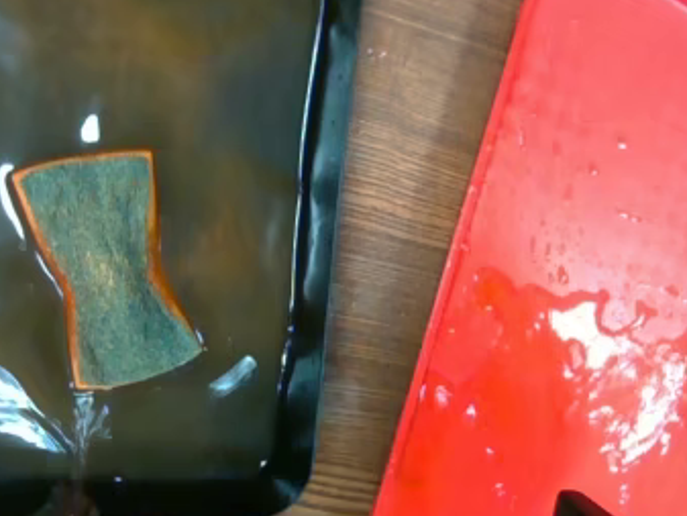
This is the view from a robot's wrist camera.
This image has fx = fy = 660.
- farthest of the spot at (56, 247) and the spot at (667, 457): the spot at (667, 457)
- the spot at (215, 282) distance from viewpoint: 29.9cm
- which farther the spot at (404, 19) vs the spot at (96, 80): the spot at (404, 19)
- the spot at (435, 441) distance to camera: 34.8cm
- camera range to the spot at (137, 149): 28.5cm
